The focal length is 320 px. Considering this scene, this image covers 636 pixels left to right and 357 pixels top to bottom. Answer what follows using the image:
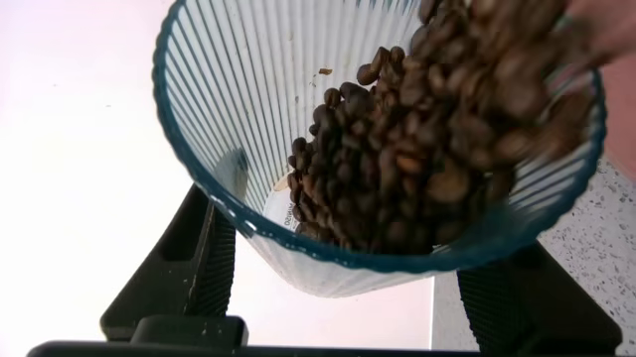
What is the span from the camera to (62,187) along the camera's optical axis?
41.5 centimetres

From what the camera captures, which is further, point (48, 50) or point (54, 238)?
point (54, 238)

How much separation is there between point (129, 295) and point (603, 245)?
10.00 inches

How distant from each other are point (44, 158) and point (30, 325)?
10.40 inches

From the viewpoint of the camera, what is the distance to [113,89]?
38.9cm

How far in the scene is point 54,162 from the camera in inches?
15.94

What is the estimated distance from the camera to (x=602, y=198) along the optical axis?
190 mm

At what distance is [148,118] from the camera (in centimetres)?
40.3

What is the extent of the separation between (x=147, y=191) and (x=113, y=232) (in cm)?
7.9

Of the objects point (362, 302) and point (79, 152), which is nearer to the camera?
point (79, 152)

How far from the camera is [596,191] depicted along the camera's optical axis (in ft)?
0.636

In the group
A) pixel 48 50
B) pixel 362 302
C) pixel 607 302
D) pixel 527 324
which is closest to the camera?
pixel 527 324

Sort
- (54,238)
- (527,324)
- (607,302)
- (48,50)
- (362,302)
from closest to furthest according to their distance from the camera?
1. (527,324)
2. (607,302)
3. (48,50)
4. (54,238)
5. (362,302)

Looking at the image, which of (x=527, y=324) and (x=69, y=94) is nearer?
(x=527, y=324)

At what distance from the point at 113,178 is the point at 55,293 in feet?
0.662

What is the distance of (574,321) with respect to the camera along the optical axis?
2.66 inches

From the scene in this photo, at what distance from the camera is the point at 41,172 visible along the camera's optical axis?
1.333 feet

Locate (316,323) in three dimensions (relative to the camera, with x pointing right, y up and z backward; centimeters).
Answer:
(0.8, -25.4, -55.3)

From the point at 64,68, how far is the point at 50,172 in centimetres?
13.3

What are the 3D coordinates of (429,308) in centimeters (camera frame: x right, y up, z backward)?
(20.8, -23.2, -56.2)

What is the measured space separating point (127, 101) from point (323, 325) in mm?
461

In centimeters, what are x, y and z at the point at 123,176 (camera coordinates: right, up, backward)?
(-24.7, 0.2, -42.0)

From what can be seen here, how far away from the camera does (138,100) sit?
1.296 feet
